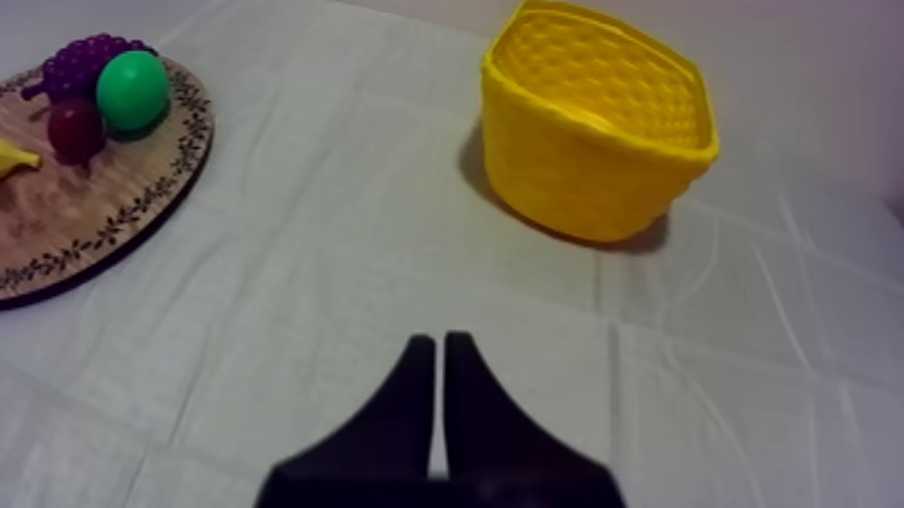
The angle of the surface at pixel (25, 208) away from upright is 88°.
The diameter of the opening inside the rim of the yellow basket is 205 millimetres.
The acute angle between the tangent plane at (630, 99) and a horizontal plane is 64°.
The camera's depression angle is 47°.
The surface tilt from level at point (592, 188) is 85°.
